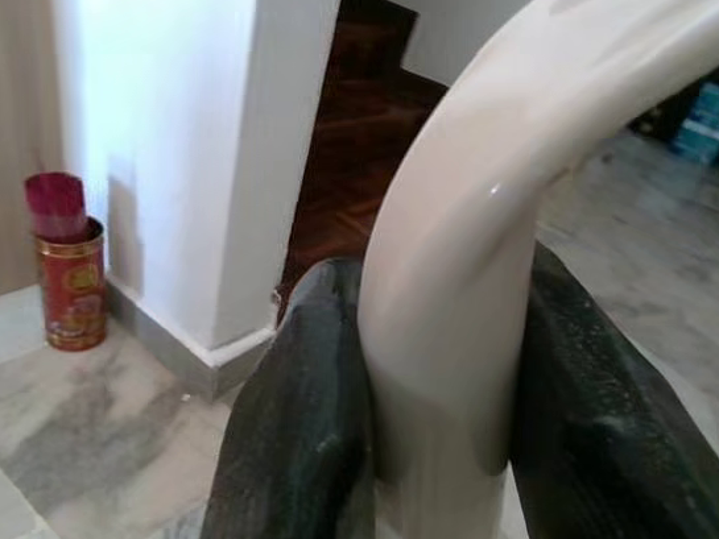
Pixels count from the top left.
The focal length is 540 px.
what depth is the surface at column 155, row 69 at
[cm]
roughly 79.5 cm
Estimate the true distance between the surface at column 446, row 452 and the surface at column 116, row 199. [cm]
roughly 99.6 cm
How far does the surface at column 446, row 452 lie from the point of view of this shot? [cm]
roughly 6.9 cm
